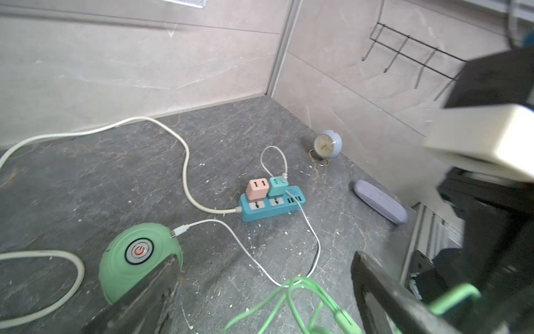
Does the lilac case @ x=380, y=201 or the teal power strip @ x=269, y=207 sit farther from the camera?

The lilac case.

Work out whether the mint green meat grinder @ x=138, y=257 or the pink charger @ x=257, y=189 is the more distant one.

The pink charger.

width of the small clock @ x=327, y=143?

115 mm.

From this vantage point, how far off is the teal charger @ x=277, y=187?

404 mm.

For a 70 mm opening, is the pink charger @ x=257, y=189 narrow enough?

Yes.

